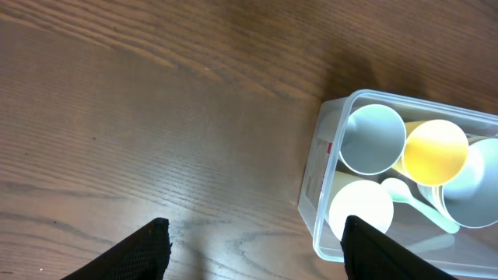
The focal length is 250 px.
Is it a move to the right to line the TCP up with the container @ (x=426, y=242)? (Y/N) Y
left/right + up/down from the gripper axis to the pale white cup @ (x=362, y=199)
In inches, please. Right by 4.8 inches / down by 4.2 inches
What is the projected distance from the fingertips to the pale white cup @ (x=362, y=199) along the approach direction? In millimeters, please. Approximately 149 millimeters
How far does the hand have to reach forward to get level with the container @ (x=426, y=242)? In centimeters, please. Approximately 21.8 centimeters
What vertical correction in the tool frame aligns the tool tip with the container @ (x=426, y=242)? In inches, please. Down by 9.9 inches
